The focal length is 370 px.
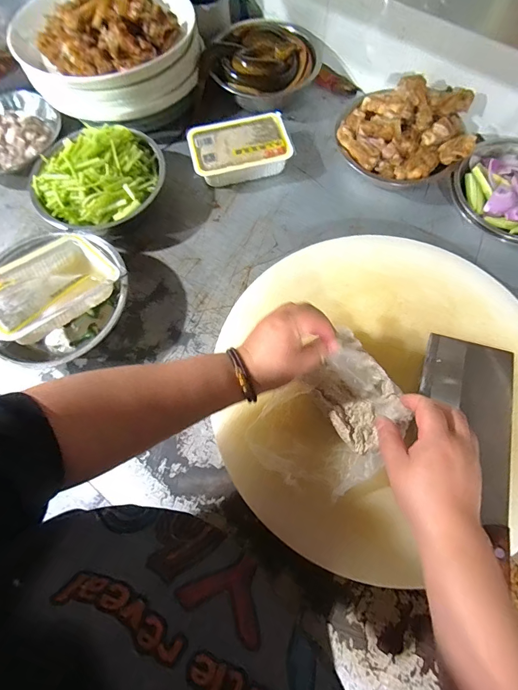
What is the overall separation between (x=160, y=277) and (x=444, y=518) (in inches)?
18.47

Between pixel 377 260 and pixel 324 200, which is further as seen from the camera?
pixel 324 200

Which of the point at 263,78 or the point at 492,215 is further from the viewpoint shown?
the point at 263,78

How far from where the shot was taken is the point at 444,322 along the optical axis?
460mm

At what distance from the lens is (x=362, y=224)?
57.7cm

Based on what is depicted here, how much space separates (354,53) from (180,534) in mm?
782

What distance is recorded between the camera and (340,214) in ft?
1.916

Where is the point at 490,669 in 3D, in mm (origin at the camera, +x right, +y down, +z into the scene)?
(153, 214, 241)

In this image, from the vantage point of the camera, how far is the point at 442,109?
558 millimetres

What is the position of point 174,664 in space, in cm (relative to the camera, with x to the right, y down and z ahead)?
(-4.5, 17.0, 20.0)

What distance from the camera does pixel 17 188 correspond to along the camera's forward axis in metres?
0.628

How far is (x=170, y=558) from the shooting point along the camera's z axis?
10.24 inches

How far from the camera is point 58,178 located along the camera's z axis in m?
0.529

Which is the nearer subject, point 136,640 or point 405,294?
point 136,640

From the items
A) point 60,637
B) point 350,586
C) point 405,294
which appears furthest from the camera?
point 405,294

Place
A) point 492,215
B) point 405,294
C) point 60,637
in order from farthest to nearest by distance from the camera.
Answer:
1. point 492,215
2. point 405,294
3. point 60,637

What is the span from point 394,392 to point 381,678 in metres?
0.296

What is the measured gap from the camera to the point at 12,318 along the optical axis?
43.9cm

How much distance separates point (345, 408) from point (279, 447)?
8.5cm

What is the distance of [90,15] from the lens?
55.7 cm

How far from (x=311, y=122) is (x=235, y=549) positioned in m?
0.685

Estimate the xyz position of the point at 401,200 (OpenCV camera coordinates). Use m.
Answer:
(0.233, -0.238, 0.590)

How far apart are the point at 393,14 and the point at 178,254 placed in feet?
1.663
